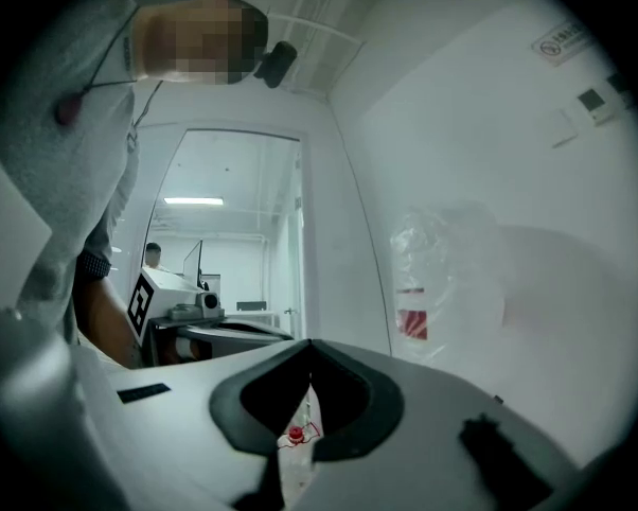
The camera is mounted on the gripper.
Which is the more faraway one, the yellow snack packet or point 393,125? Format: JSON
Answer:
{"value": null}
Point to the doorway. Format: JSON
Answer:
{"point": [238, 232]}
